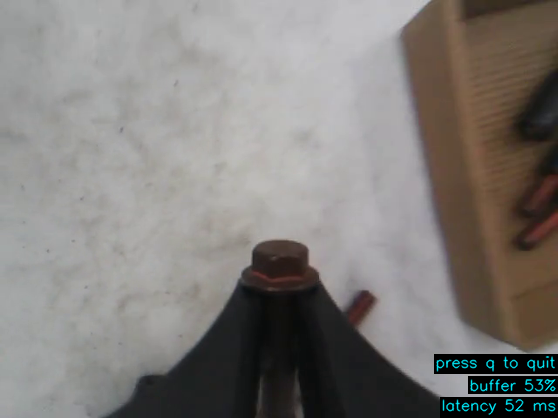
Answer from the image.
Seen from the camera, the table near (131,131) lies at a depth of 18.2 centimetres.
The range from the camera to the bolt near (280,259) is 9.7 centimetres.
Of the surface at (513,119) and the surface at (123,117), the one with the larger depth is the surface at (513,119).
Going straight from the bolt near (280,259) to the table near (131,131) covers 11.4 centimetres.
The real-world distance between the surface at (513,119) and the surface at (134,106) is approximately 18.1 centimetres.
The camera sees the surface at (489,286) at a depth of 18.4 centimetres.
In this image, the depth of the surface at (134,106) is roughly 18.2 centimetres.
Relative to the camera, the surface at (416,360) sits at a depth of 21.2 centimetres.
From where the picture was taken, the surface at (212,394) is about 6.5 centimetres away.
